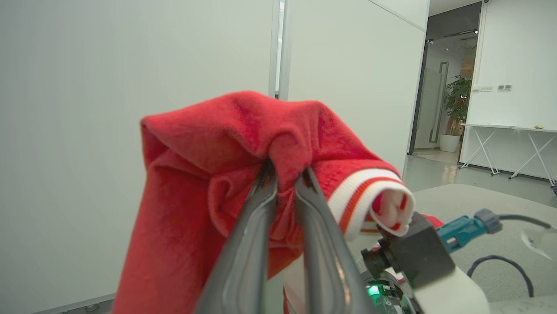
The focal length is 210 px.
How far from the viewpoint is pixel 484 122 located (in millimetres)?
3090

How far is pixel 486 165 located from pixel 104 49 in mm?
4487

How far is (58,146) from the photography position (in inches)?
20.58

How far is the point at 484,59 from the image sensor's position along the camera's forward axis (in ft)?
9.86

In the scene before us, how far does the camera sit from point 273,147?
0.259 ft

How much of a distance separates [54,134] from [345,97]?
41.57 inches

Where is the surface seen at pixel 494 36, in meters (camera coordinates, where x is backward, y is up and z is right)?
(-2.888, 1.622, 3.084)

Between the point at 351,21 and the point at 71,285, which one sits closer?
the point at 71,285

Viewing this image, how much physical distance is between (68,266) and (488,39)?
4765 mm

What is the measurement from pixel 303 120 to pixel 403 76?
4.689 feet

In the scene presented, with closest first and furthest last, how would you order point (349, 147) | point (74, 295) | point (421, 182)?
point (349, 147), point (74, 295), point (421, 182)

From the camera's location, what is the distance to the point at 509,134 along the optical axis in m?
2.85

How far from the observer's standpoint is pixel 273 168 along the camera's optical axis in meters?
0.08

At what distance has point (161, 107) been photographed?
2.071 ft

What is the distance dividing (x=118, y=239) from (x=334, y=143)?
0.79 m

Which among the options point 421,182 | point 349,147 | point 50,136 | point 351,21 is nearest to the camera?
point 349,147

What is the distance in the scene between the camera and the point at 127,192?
62.2cm

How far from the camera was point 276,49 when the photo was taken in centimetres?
80.3

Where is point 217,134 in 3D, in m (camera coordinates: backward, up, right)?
(-0.074, 0.005, -0.021)

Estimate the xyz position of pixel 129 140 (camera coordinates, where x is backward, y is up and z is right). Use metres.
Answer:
(-0.605, 0.027, -0.431)

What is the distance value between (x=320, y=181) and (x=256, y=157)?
0.094 feet

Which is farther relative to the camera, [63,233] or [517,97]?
[517,97]

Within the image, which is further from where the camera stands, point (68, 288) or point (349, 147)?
point (68, 288)
